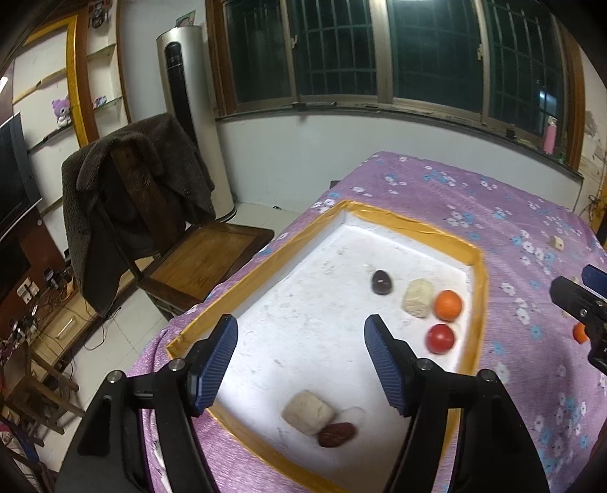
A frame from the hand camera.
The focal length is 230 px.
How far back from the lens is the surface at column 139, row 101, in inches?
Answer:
41.8 in
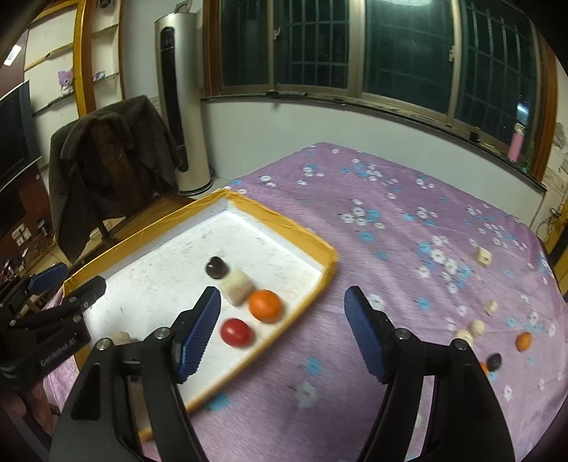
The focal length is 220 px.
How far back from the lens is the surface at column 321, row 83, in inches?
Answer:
48.4 in
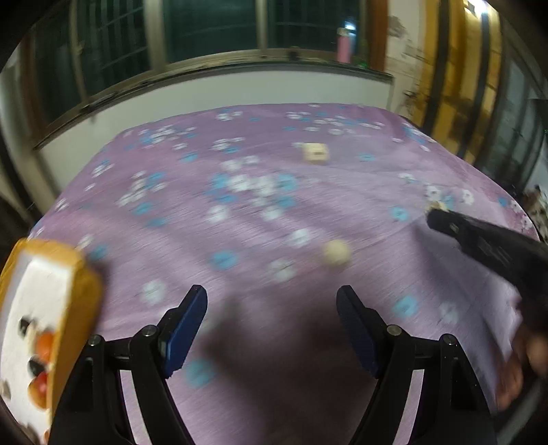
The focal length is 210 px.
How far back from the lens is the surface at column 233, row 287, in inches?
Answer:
6.1 in
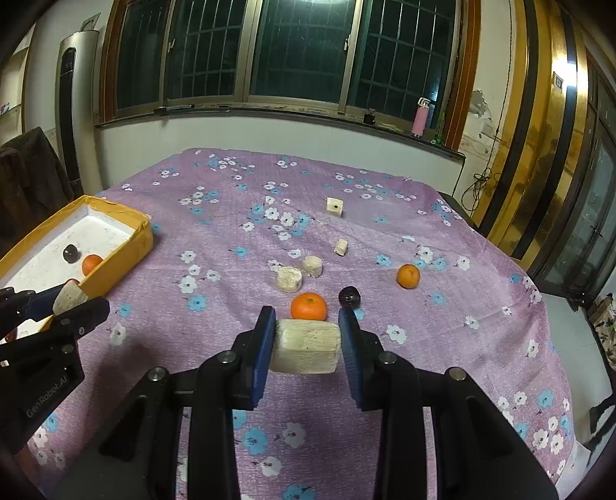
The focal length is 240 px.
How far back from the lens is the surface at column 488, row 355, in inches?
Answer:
7.5 in
